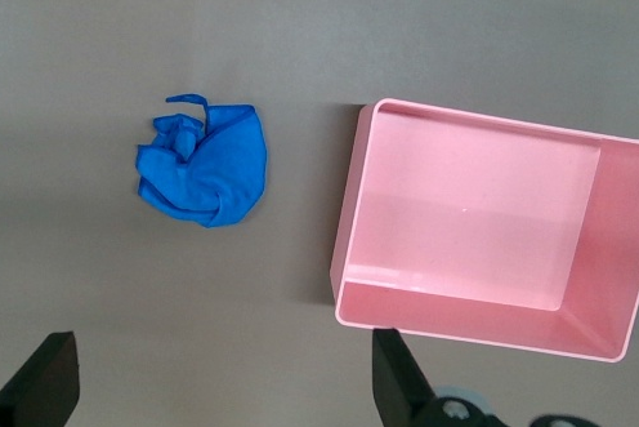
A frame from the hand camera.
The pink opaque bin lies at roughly 617 millimeters from the camera.
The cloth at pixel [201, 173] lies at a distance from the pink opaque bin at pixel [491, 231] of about 365 millimeters.
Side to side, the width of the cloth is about 152 millimeters.
